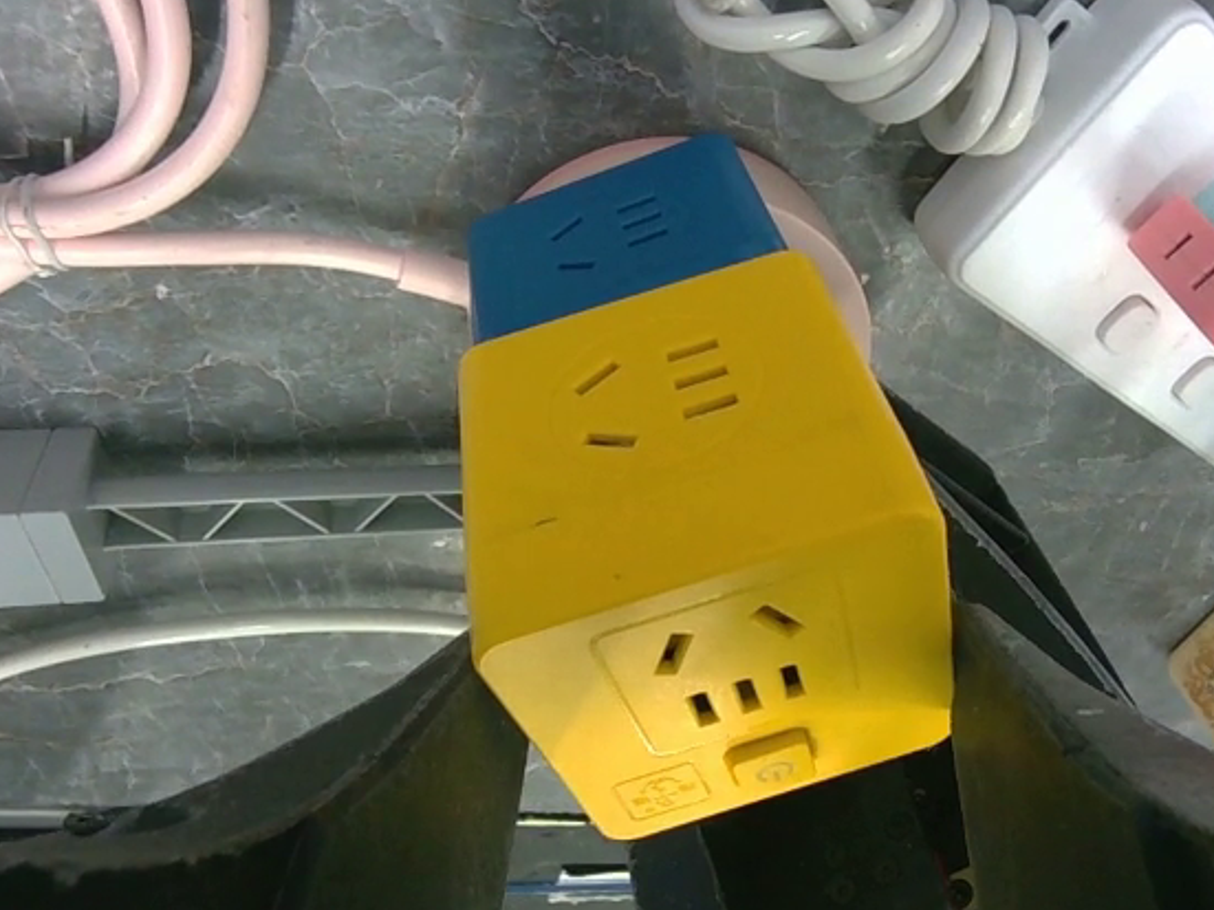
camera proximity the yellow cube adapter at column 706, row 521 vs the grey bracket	yellow cube adapter
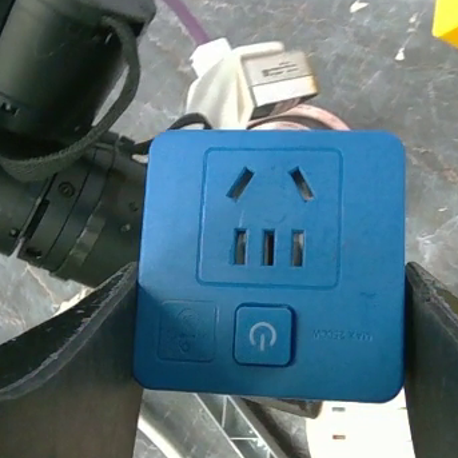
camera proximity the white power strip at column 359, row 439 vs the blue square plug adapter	blue square plug adapter
